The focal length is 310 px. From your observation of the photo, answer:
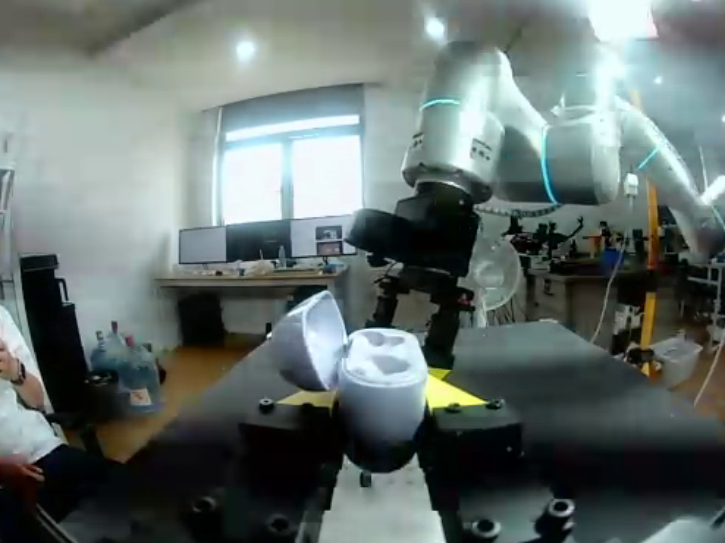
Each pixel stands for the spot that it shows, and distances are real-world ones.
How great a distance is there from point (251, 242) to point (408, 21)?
222.4 centimetres

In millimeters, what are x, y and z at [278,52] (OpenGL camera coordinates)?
(-723, 1783, -1999)

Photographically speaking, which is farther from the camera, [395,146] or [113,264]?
[395,146]

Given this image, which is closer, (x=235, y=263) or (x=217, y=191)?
(x=235, y=263)

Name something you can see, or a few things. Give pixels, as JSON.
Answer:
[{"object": "case", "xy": [380, 376]}]

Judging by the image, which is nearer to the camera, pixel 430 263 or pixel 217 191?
pixel 430 263

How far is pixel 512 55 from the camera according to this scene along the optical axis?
200.3cm

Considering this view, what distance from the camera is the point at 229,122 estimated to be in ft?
9.400

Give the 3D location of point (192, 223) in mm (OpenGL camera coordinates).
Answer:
(-1823, 491, -2931)

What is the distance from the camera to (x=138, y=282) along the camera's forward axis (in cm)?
216.4

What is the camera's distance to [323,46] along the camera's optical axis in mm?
1996

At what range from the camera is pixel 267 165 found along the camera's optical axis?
294.4 centimetres

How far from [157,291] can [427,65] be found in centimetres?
322.7

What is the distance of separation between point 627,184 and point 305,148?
2.796 meters

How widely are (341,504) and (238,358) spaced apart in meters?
2.482

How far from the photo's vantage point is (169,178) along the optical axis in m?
2.533

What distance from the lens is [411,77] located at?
2.528 m

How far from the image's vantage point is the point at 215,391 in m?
0.417
